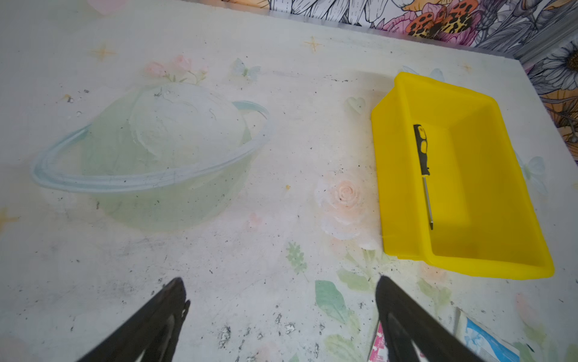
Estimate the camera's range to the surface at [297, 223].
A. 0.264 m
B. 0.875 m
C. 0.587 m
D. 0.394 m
A. 0.264 m
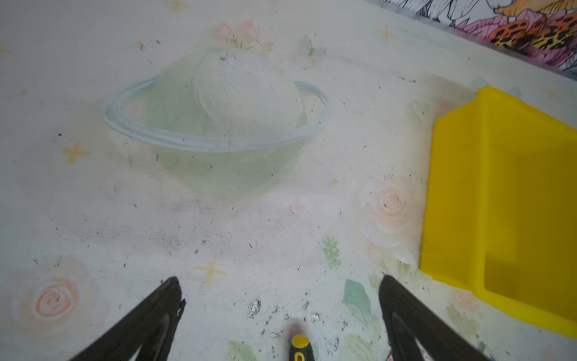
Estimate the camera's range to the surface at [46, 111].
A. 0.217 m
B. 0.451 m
A. 0.217 m
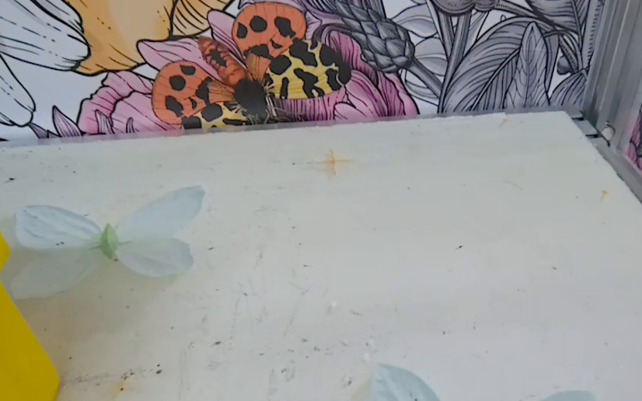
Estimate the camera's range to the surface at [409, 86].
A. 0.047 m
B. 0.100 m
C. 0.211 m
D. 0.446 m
D. 0.446 m
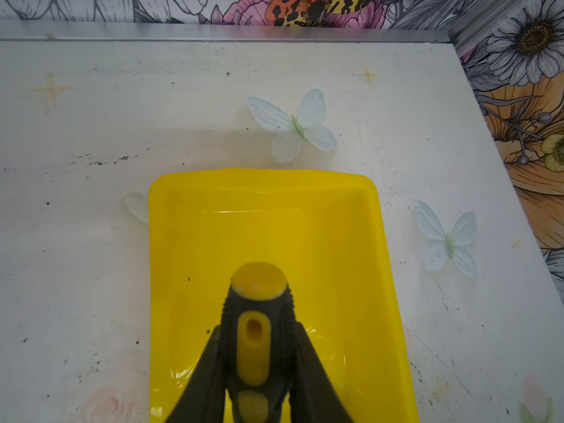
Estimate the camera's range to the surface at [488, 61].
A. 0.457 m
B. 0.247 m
A. 0.457 m
